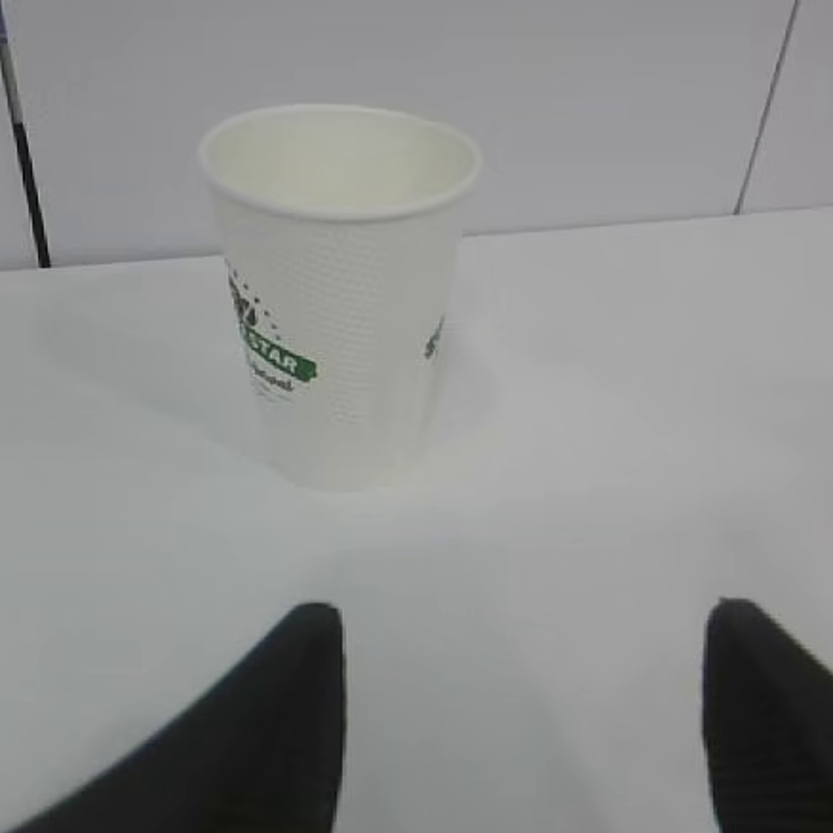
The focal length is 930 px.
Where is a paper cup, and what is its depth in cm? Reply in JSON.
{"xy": [343, 293], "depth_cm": 28.0}
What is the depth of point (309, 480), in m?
0.337
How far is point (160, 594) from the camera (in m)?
0.292
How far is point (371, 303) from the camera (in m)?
0.286
